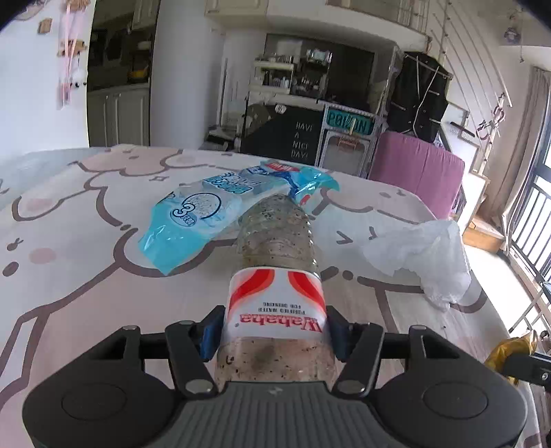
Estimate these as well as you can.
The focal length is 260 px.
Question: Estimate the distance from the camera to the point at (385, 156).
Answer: 159cm

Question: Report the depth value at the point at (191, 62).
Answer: 156cm

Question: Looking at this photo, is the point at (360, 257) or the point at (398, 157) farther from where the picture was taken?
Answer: the point at (398, 157)

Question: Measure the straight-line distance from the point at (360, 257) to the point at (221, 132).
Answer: 223cm

